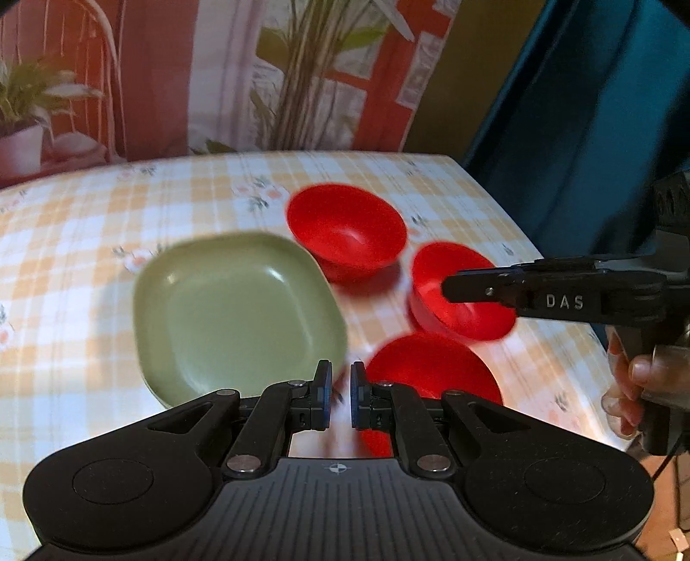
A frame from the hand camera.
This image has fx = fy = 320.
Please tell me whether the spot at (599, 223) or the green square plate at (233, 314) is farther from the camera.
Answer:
spot at (599, 223)
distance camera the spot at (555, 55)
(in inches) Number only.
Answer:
14.7
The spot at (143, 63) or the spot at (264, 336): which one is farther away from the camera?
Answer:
spot at (143, 63)
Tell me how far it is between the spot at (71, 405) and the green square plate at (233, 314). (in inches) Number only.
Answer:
5.8
